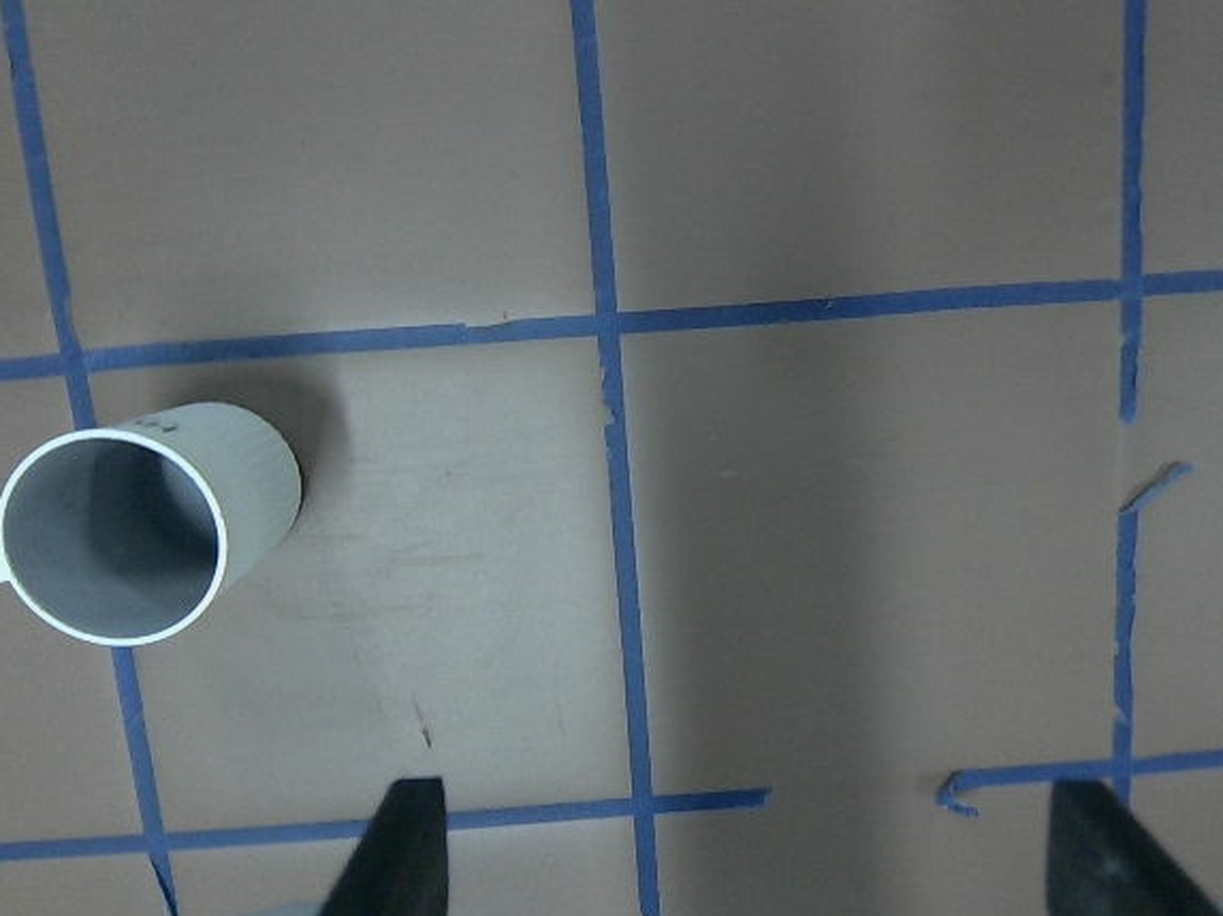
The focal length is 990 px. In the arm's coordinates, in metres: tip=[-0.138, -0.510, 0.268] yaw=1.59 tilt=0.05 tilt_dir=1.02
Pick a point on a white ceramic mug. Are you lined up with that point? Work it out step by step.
White ceramic mug: pixel (133, 519)
Where the gripper would land: (668, 483)
Gap right in the picture: about -0.234 m
Gap up in the picture: about -0.008 m
Picture right, in the arm's axes = (cos(yaw), sin(yaw)) = (cos(1.59), sin(1.59)) = (-0.019, 1.000)
Picture up, in the arm's axes = (-sin(yaw), cos(yaw)) = (-1.000, -0.019)
Move = gap right * picture right + gap up * picture up = -0.234 * (-0.019, 1.000) + (-0.008) * (-1.000, -0.019) = (0.012, -0.234) m
Goal = tip + move = (-0.138, -0.510) + (0.012, -0.234) = (-0.126, -0.744) m
Length of the move = sqrt(0.012^2 + (-0.234)^2) = 0.234 m
Lined up (within 0.02 m)? 0.234 >= 0.02, so no
